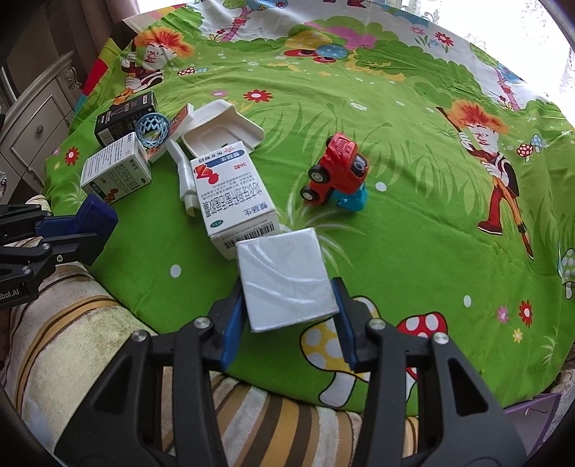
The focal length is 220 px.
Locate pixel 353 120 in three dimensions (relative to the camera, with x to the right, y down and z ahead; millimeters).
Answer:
(68, -113, 217)

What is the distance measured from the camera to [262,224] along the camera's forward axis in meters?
0.123

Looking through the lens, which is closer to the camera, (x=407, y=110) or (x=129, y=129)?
(x=129, y=129)

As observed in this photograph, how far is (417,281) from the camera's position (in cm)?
13.8

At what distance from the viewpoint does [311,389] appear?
108 mm

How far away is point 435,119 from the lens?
23.4 cm

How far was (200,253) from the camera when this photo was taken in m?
0.149

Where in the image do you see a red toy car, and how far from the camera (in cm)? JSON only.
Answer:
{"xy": [336, 170], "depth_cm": 12.8}

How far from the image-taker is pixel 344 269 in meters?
0.144

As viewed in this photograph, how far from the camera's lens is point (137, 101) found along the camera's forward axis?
7.31 inches

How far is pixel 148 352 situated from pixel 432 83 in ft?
1.495

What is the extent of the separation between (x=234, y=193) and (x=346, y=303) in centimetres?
8.5

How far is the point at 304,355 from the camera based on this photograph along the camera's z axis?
11.8cm

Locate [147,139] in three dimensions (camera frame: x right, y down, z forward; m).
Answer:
(-0.125, -0.073, 0.153)

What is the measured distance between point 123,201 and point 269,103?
0.639 feet

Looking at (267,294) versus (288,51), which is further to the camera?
(288,51)

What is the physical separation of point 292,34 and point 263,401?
1.716ft

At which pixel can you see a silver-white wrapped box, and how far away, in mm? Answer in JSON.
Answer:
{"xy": [285, 278], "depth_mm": 97}

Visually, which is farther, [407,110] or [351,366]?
[407,110]
